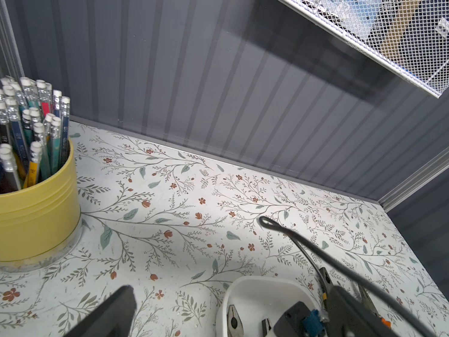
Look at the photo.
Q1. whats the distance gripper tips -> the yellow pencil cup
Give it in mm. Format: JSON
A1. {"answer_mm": 237}

